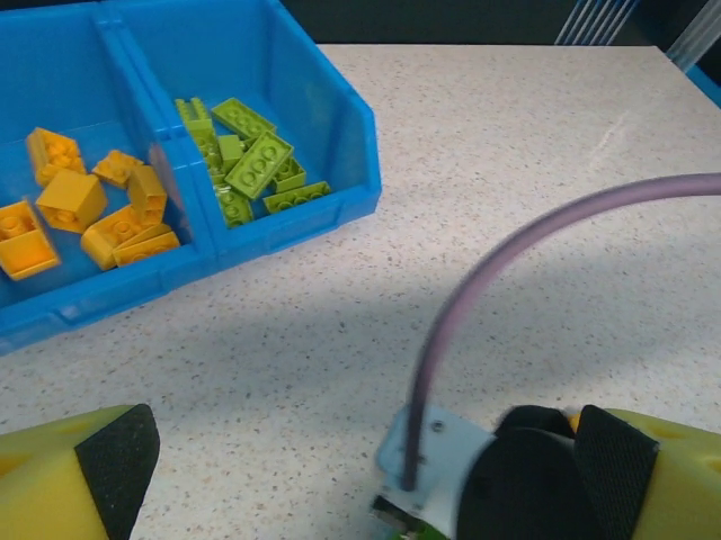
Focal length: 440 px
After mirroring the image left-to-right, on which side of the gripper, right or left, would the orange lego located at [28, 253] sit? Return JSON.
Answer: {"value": "right"}
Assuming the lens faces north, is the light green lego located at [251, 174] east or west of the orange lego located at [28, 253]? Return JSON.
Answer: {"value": "east"}
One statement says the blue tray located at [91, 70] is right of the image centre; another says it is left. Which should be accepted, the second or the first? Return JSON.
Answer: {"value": "the second"}
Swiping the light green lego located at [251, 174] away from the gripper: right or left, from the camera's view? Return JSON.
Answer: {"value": "left"}
